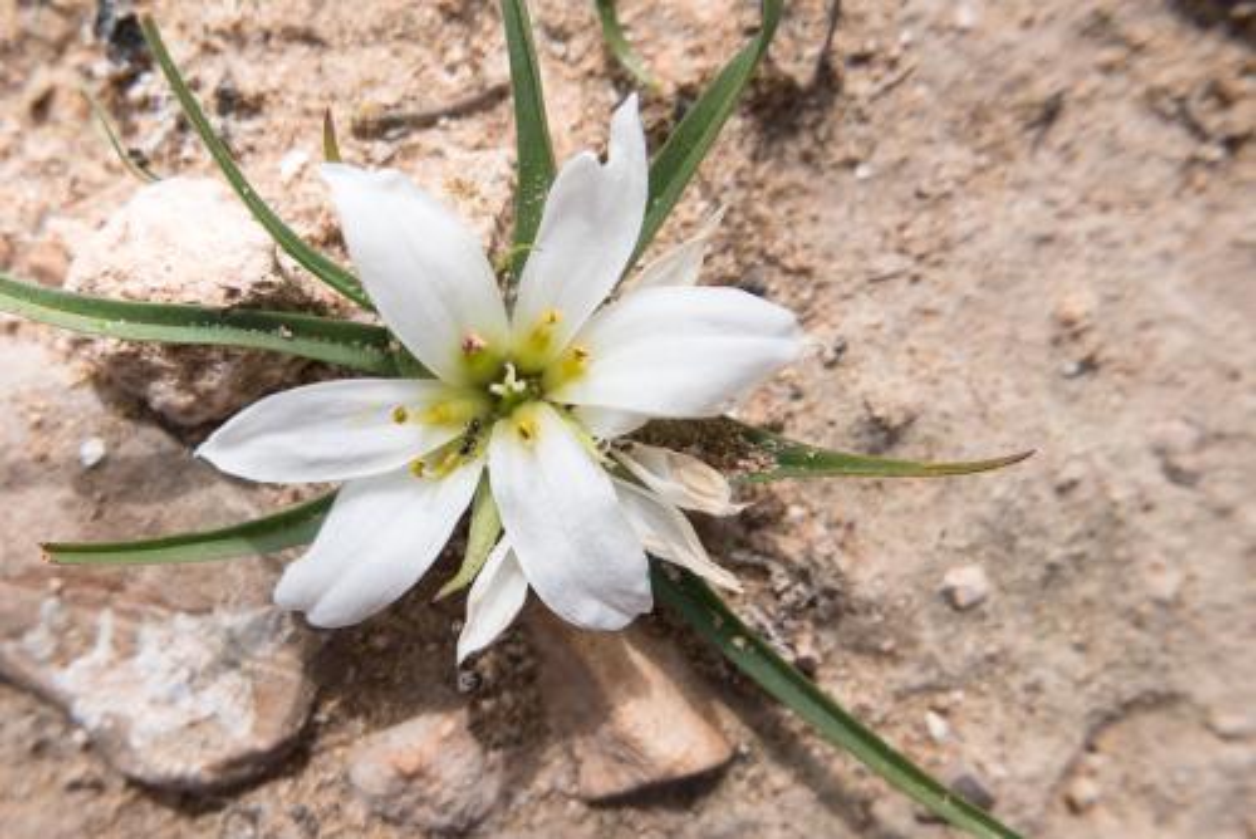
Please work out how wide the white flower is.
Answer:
~3.5 cm
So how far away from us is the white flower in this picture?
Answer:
~11.5 cm
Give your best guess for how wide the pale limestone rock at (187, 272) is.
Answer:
~1.6 cm
